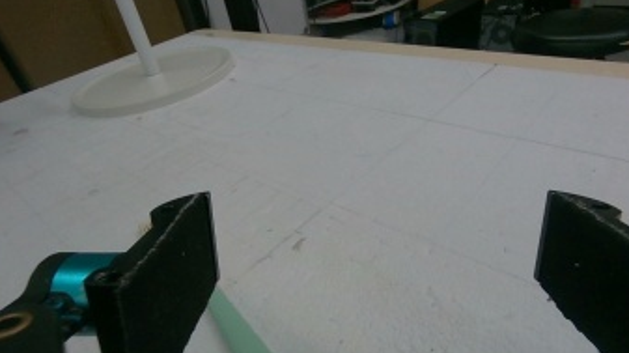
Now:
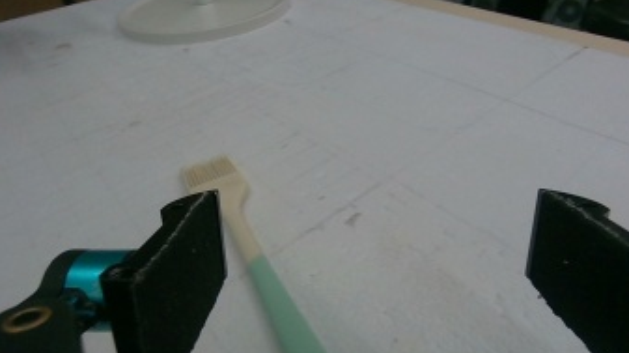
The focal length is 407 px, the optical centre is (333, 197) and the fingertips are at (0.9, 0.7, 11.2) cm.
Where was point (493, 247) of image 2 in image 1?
[423, 247]
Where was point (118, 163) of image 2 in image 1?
[80, 230]
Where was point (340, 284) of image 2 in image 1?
[290, 302]
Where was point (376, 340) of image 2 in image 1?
[324, 345]
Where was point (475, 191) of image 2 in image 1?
[405, 202]
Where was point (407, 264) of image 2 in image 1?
[349, 274]
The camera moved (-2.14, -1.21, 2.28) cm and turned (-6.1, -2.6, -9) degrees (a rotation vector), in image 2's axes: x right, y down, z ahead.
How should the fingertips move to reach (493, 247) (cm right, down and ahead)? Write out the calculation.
In image 1: (423, 247)
Lens distortion: small
With the camera's turn undone = (423, 247) rotated by (6.1, 2.6, 9) degrees = (436, 219)
Parallax in x = 436 - 493 = -57 px
Pixels from centre = 436 - 333 = 103 px
Depth = (focal length * move right - pixels from centre * move ahead) / parallax = (407 * (-2.14) - 103 * 2.28) / (-57) = (-870.98 - 234.84) / (-57) = -1105.82 / (-57) = 19.4 cm
Right of the camera = (x - centre x) * depth / focal length = (493 - 333) * 19.4 / 407 = 7.6 cm
Down from the camera = (y - centre y) * depth / focal length = (247 - 197) * 19.4 / 407 = 2.4 cm
Offset = (right, down, depth) - fingertips = (7.6, 2.4, 19.4) - (0.9, 0.7, 11.2) = (6.7, 1.7, 8.2) cm
Is that point where the fingertips would close? no
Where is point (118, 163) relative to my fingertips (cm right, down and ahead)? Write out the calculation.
In image 1: (80, 230)
Lens distortion: small
With the camera's turn undone = (80, 230) rotated by (6.1, 2.6, 9) degrees = (106, 149)
Parallax in y = 149 - 163 = -14 px
Pixels from centre = 149 - 197 = -48 px
Depth = (focal length * move down - pixels from centre * move ahead) / parallax = (407 * (-1.21) - (-48) * 2.28) / (-14) = (-492.47 - (-109.44)) / (-14) = -383.03 / (-14) = 27.4 cm
Right of the camera = (x - centre x) * depth / focal length = (118 - 333) * 27.4 / 407 = -14.5 cm
Down from the camera = (y - centre y) * depth / focal length = (163 - 197) * 27.4 / 407 = -2.3 cm
Offset = (right, down, depth) - fingertips = (-14.5, -2.3, 27.4) - (0.9, 0.7, 11.2) = (-15.4, -3.0, 16.2) cm
Is that point where the fingertips would close? no
